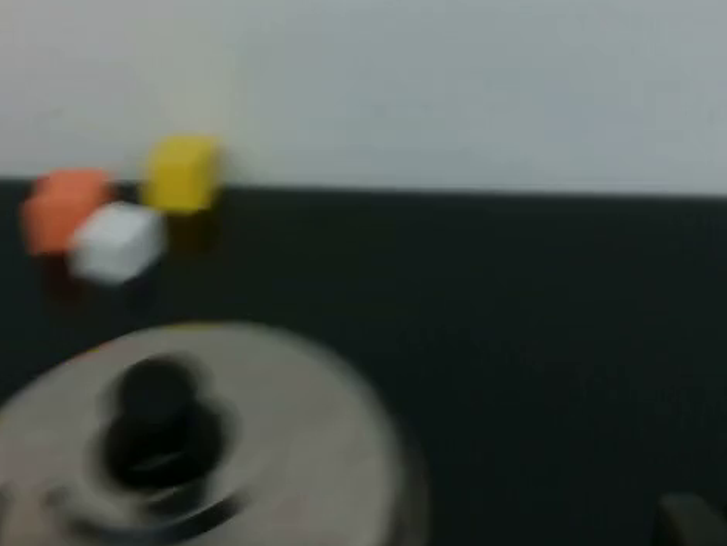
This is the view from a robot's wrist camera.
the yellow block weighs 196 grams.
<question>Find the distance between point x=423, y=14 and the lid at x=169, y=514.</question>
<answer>33.6 centimeters.</answer>
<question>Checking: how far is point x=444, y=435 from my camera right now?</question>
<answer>44.5 centimeters.</answer>
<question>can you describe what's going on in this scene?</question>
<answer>a round silvery lid with a black knob sits at the lower left on a dark surface. behind it are three small blocks in orange, white and yellow, with a pale wall at the back. the right side of the surface is mostly empty.</answer>
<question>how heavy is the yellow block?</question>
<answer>196 grams</answer>
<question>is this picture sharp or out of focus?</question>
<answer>it's out of focus, with blurry edges all over.</answer>
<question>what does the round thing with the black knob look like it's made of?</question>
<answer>shiny metal, by the look of it</answer>
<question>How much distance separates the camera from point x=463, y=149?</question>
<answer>60.7 centimeters.</answer>
